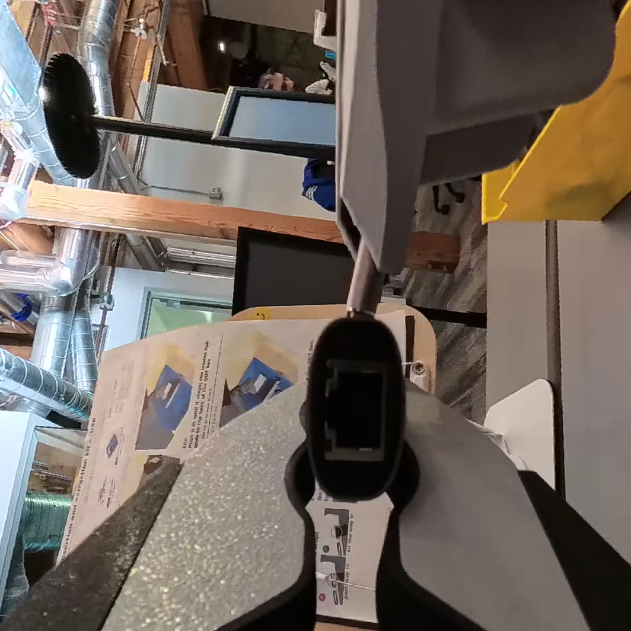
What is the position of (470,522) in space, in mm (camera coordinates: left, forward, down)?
(-27, 74, 36)

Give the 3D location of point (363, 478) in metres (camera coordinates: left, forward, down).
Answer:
(-0.008, 0.074, 0.028)

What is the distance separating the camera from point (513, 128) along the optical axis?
0.503 feet

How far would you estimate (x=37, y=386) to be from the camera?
2.96 m

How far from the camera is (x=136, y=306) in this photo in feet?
14.52

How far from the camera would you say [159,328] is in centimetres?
481.6

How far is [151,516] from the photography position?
0.258 feet

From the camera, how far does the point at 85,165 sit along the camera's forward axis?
2156mm

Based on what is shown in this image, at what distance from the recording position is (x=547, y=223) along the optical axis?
52.7 centimetres

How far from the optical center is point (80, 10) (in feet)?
15.78

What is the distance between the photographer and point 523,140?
155 mm

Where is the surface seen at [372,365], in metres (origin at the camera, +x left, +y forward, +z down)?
(-0.009, 0.074, 0.009)
